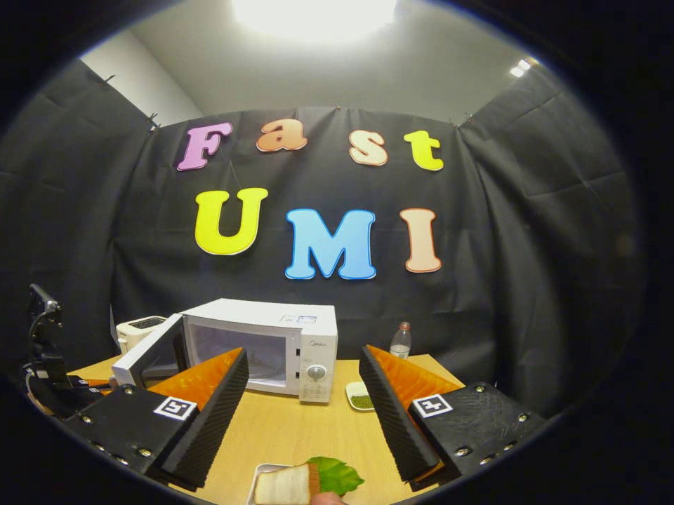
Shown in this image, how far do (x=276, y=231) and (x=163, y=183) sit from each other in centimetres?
64.7

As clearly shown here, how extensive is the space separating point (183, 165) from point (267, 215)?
54.5 cm

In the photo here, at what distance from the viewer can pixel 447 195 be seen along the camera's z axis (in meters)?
0.927

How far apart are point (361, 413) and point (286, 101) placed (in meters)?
2.944

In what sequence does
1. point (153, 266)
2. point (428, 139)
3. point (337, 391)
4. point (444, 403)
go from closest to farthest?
point (444, 403) < point (337, 391) < point (153, 266) < point (428, 139)

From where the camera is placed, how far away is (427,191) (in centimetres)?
92.5

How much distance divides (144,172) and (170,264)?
59.6 centimetres

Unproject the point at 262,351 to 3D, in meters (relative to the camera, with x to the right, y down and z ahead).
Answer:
(-0.195, 0.307, 0.535)

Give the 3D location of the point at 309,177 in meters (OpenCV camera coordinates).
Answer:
(-0.104, -0.355, 0.882)

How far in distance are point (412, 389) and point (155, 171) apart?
50.41 inches

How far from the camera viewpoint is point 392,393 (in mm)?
88

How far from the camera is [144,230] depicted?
2.444 feet

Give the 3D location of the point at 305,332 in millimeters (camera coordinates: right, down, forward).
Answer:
(-63, 193, 445)

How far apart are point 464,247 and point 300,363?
83.9 cm

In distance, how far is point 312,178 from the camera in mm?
882

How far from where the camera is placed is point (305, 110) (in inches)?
37.44

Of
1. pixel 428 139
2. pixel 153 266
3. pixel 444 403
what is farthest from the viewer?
pixel 428 139

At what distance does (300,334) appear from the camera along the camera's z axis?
1.461 ft

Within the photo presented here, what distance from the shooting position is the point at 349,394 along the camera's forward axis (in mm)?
484

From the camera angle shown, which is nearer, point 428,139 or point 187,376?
point 187,376

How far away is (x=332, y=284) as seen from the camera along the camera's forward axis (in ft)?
2.729

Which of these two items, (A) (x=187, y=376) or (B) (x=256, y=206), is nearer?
(A) (x=187, y=376)

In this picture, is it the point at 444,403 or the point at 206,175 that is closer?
the point at 444,403
